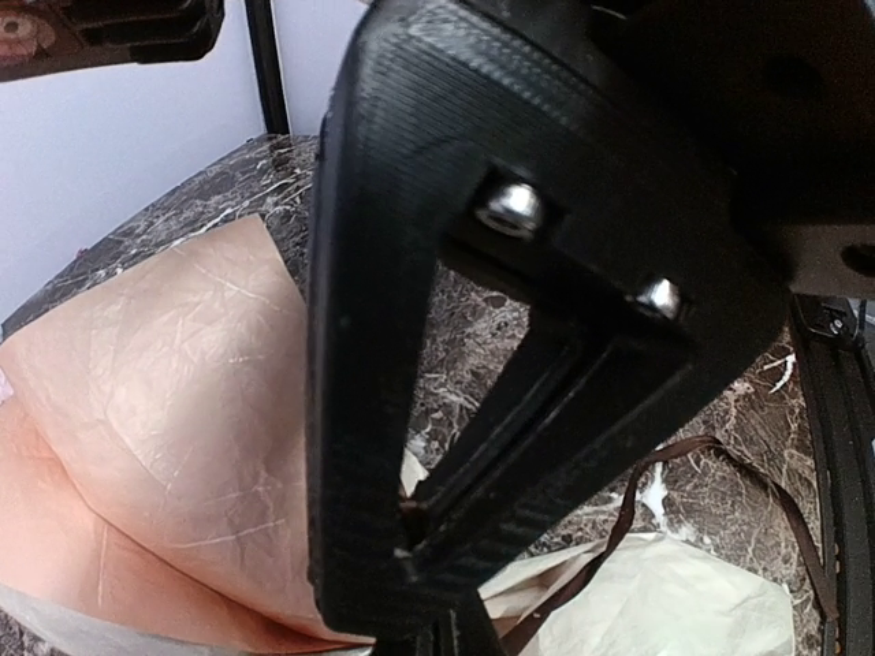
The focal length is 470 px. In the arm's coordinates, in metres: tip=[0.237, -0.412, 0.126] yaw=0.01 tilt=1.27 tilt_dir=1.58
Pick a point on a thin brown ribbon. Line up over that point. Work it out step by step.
Thin brown ribbon: at (524, 632)
Where the gripper would land: (437, 578)
Error right in the image ≈ 0.027 m
Error up in the image ≈ -0.003 m
Image right, in the arm's axes = (cos(yaw), sin(yaw)) = (cos(0.01), sin(0.01)) = (1.000, 0.010)
Image up, in the arm's axes = (-sin(yaw), cos(yaw)) = (-0.010, 1.000)
Move = error right * image right + error up * image up = 0.027 * (1.000, 0.010) + (-0.003) * (-0.010, 1.000) = (0.027, -0.003) m
New position = tip + move = (0.237, -0.412) + (0.027, -0.003) = (0.264, -0.415) m
Length of the move = sqrt(0.027^2 + (-0.003)^2) = 0.027 m
Lined up before the move (within 0.02 m)? 0.027 >= 0.02, so no
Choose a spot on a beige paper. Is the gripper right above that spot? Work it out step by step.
Beige paper: at (153, 511)
Where the gripper would land: (437, 578)
Error right in the image ≈ -0.082 m
Error up in the image ≈ 0.017 m
Image right, in the arm's axes = (cos(yaw), sin(yaw)) = (cos(0.01), sin(0.01)) = (1.000, 0.010)
Image up, in the arm's axes = (-sin(yaw), cos(yaw)) = (-0.010, 1.000)
Move = error right * image right + error up * image up = -0.082 * (1.000, 0.010) + 0.017 * (-0.010, 1.000) = (-0.082, 0.016) m
New position = tip + move = (0.237, -0.412) + (-0.082, 0.016) = (0.155, -0.396) m
Length of the move = sqrt((-0.082)^2 + 0.016^2) = 0.084 m
Lined up (within 0.02 m)? 0.084 >= 0.02, so no
